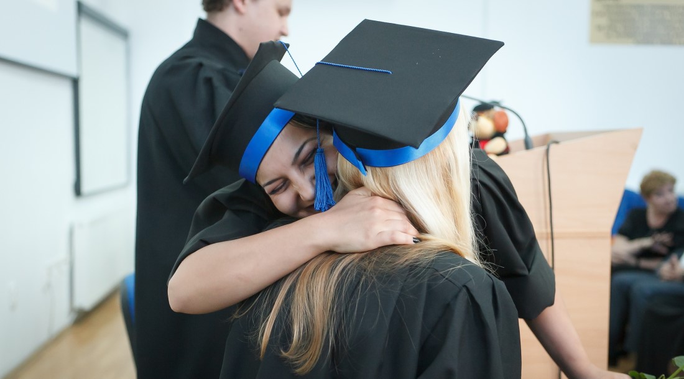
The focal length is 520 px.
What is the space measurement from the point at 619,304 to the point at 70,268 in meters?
3.92

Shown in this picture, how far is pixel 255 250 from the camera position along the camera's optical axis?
958 millimetres

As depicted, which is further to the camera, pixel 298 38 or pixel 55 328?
pixel 298 38

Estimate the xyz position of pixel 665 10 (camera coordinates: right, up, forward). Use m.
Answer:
(3.12, 1.72, 5.03)

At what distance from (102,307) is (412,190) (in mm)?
4296

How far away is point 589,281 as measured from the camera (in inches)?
56.4

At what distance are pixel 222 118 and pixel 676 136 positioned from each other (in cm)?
540

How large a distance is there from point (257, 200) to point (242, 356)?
352 millimetres

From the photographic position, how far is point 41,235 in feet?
11.7

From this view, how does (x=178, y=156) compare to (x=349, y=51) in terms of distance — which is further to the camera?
(x=178, y=156)

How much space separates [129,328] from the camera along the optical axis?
1736 millimetres

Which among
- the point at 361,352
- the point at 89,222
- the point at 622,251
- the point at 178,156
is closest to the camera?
the point at 361,352

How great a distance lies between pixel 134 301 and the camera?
1705 millimetres

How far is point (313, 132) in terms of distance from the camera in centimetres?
107

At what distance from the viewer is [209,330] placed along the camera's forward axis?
154 cm

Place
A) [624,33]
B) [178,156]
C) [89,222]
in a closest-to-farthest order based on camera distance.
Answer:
1. [178,156]
2. [89,222]
3. [624,33]

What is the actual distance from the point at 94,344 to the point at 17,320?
59cm

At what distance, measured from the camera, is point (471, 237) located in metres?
1.01

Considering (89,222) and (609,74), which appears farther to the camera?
(609,74)

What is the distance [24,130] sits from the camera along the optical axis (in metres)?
3.36

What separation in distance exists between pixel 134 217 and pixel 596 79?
15.9 feet

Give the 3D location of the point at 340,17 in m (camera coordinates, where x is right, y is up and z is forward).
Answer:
(-0.02, 1.71, 5.17)

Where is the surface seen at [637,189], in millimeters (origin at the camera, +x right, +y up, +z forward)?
(2868, 3, 5070)
